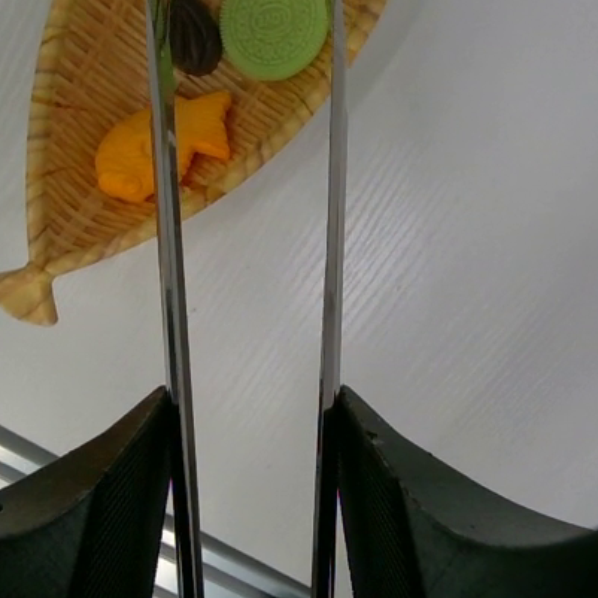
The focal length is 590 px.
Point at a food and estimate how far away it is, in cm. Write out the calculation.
Location: (273, 17)
Opposite edges: (219, 20), (327, 20)
Size in the image = 327 - 219 = 108 px
Actual size ≈ 4.3 cm
Depth = focal length * actual size / size in the image = 590 * 4.3 / 108 = 23.5 cm
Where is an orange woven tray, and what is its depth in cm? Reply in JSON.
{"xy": [91, 82], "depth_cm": 23.4}
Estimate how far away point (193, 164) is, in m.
0.242
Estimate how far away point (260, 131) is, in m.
0.238
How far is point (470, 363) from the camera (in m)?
0.307
